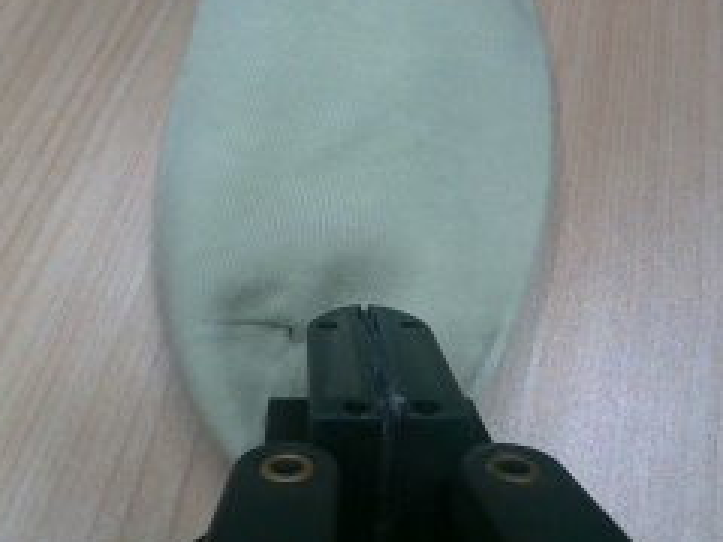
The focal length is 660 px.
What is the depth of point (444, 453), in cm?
7.5
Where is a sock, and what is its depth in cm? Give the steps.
Pixel: (356, 167)
Opposite edges: (158, 219), (540, 219)
Size in the image = 540 − 158 = 382 px
Actual size ≈ 6.9 cm
Depth = focal length × actual size ÷ size in the image = 660 × 6.9 ÷ 382 = 11.9 cm
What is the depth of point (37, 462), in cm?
11.3
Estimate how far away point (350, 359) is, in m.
0.09
